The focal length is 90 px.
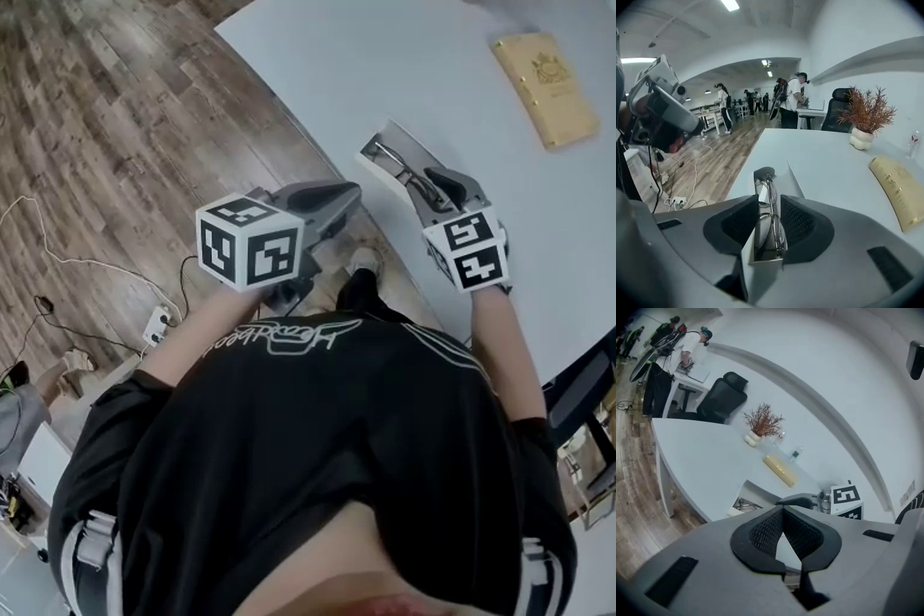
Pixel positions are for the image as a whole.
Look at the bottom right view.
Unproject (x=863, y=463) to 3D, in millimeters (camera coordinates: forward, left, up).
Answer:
(841, -1236, -22)

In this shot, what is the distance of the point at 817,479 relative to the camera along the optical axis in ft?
3.467

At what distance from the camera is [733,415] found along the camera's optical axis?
43.75 inches

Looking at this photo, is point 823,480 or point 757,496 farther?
point 823,480

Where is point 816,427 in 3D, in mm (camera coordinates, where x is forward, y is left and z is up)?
(911, -522, 404)

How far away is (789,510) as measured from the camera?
91 mm

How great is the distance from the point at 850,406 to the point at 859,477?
0.930m

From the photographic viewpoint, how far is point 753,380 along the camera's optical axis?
3.052 feet

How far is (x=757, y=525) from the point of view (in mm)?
63

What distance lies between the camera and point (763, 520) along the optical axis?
0.231 feet

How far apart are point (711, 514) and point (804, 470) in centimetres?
106.0

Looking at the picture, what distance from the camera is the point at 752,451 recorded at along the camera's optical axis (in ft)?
1.742

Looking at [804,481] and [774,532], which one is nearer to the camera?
[774,532]

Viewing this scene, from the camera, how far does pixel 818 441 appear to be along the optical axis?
0.944 m

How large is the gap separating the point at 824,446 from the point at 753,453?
85.1cm

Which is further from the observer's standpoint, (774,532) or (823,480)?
(823,480)

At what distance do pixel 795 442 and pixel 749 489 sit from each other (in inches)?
35.17

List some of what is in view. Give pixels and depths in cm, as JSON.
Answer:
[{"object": "case", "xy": [743, 499], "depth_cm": 21.6}]
